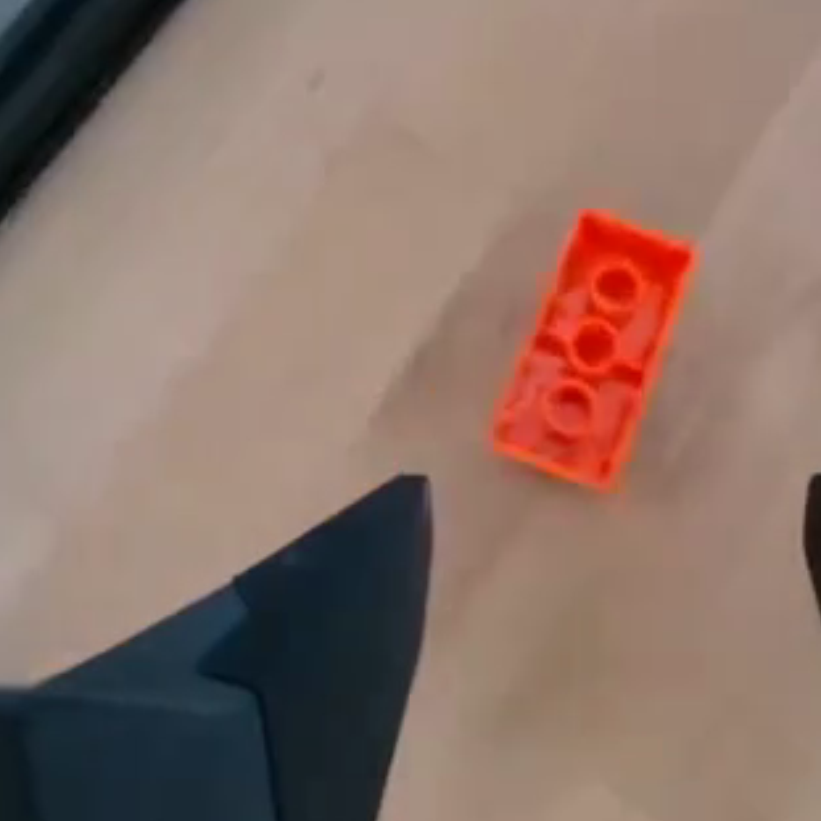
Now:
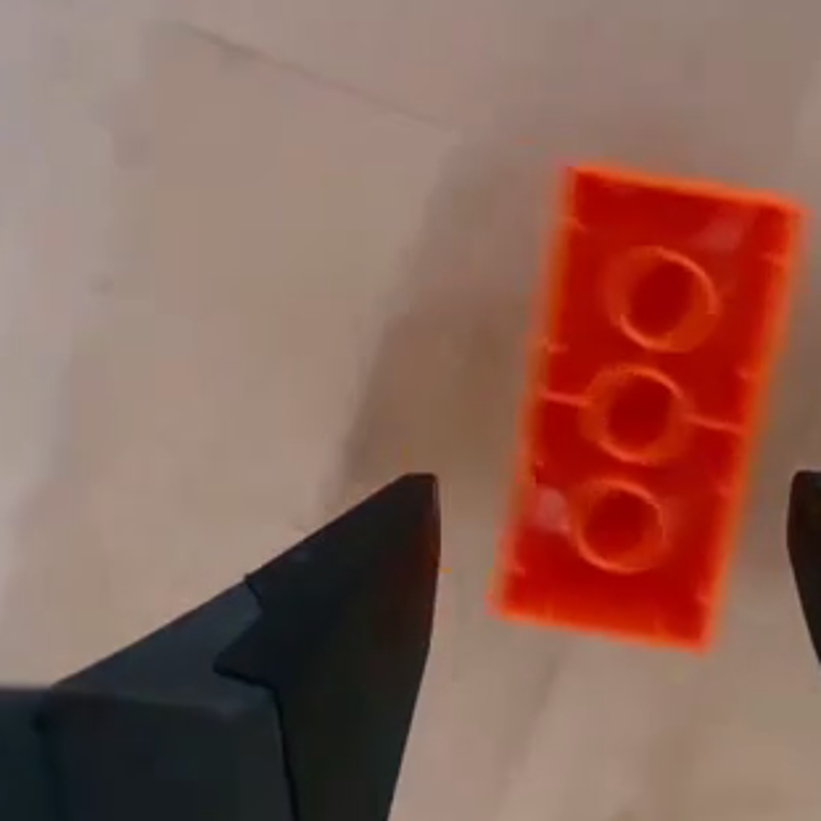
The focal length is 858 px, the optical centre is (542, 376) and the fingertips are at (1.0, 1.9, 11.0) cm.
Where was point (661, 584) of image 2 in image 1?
[583, 447]
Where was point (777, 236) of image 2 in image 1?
[676, 265]
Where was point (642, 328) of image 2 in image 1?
[603, 300]
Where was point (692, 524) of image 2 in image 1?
[608, 414]
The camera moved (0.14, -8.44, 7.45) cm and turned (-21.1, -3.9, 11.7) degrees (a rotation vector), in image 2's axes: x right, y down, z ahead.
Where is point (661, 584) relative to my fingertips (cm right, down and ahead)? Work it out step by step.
Same point in image 1: (583, 447)
Lens distortion: small
Without the rotation = (583, 447) rotated by (21.1, 3.9, -11.7) degrees = (626, 109)
Shift in y = 109 - 584 = -475 px
Pixels from centre = 109 - 376 = -267 px
Depth = (focal length * move down - pixels from centre * move ahead) / shift = (858 * (-8.44) - (-267) * 7.45) / (-475) = (-7241.52 - (-1989.15)) / (-475) = -5252.37 / (-475) = 11.1 cm
Right of the camera = (x - centre x) * depth / focal length = (661 - 542) * 11.1 / 858 = 1.5 cm
Down from the camera = (y - centre y) * depth / focal length = (584 - 376) * 11.1 / 858 = 2.7 cm
Offset = (right, down, depth) - fingertips = (1.5, 2.7, 11.1) - (1.0, 1.9, 11.0) = (0.5, 0.8, 0.1) cm
Is that point where the fingertips would close? yes
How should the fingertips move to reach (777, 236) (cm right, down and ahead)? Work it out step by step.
Same point in image 1: (676, 265)
Lens distortion: small
Without the rotation = (676, 265) rotated by (21.1, 3.9, -11.7) degrees = (694, -128)
Shift in y = -128 - 236 = -364 px
Pixels from centre = -128 - 376 = -504 px
Depth = (focal length * move down - pixels from centre * move ahead) / shift = (858 * (-8.44) - (-504) * 7.45) / (-364) = (-7241.52 - (-3754.8)) / (-364) = -3486.72 / (-364) = 9.6 cm
Right of the camera = (x - centre x) * depth / focal length = (777 - 542) * 9.6 / 858 = 2.6 cm
Down from the camera = (y - centre y) * depth / focal length = (236 - 376) * 9.6 / 858 = -1.6 cm
Offset = (right, down, depth) - fingertips = (2.6, -1.6, 9.6) - (1.0, 1.9, 11.0) = (1.6, -3.5, -1.4) cm
Is that point where the fingertips would close? no
